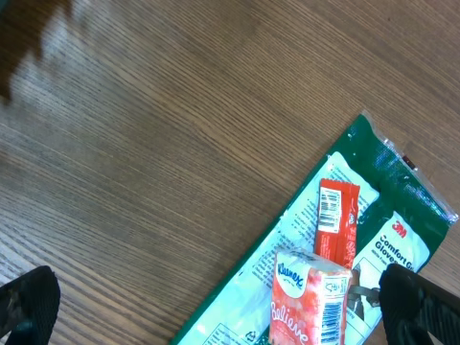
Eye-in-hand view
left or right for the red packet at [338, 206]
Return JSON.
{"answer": "right"}
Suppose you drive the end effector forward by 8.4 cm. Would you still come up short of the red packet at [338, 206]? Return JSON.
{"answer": true}
